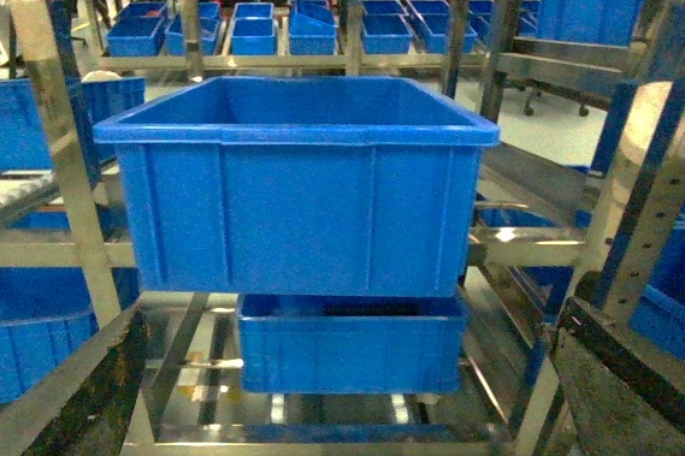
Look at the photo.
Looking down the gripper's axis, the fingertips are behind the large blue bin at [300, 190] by 31.0 cm.
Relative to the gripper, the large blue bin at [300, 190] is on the left.
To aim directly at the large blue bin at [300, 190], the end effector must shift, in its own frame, down.
